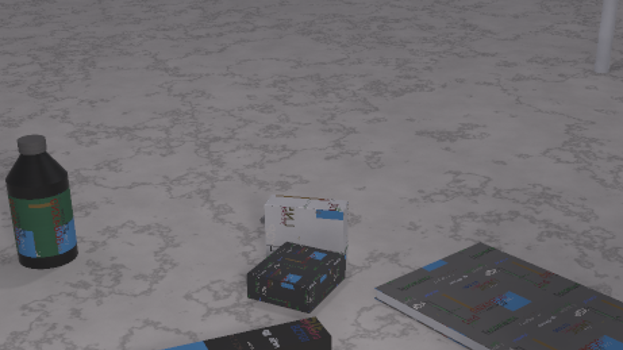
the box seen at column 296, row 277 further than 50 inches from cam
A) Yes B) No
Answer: B) No
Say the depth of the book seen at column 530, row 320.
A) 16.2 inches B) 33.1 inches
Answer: B) 33.1 inches
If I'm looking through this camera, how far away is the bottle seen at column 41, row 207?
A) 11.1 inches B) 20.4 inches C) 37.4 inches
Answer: C) 37.4 inches
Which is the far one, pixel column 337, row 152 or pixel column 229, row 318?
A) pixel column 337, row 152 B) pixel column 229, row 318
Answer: A) pixel column 337, row 152
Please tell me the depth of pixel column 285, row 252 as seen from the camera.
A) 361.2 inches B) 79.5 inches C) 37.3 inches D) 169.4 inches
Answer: C) 37.3 inches
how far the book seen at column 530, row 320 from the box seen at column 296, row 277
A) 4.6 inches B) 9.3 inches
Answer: B) 9.3 inches
